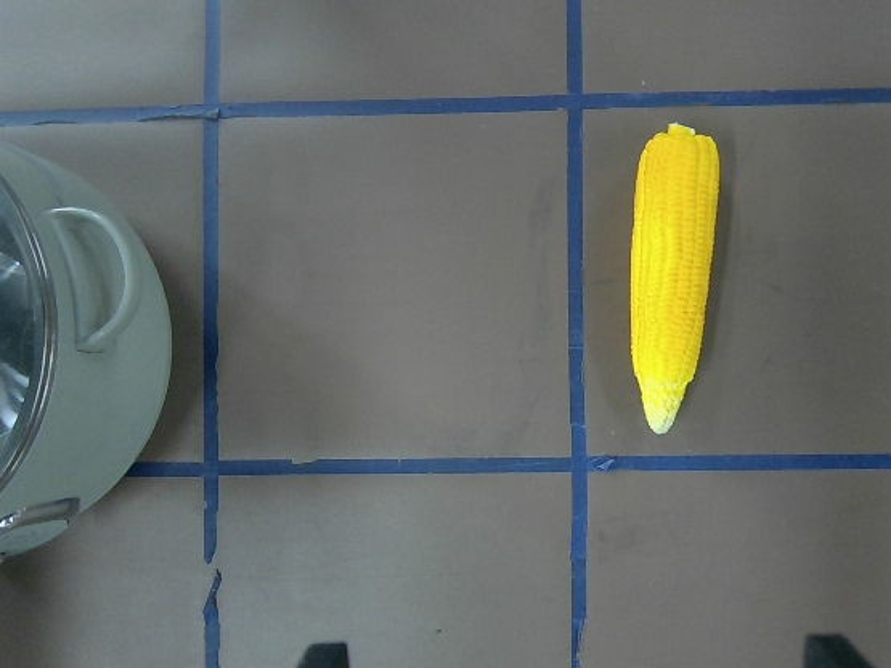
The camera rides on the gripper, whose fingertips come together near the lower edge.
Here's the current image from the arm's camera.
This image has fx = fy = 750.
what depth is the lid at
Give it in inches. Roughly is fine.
14 in
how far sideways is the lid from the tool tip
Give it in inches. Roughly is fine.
10 in left
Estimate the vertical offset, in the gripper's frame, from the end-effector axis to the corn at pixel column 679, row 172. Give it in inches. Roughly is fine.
6 in up
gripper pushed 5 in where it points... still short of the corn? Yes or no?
yes
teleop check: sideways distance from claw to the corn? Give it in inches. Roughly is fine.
3 in right
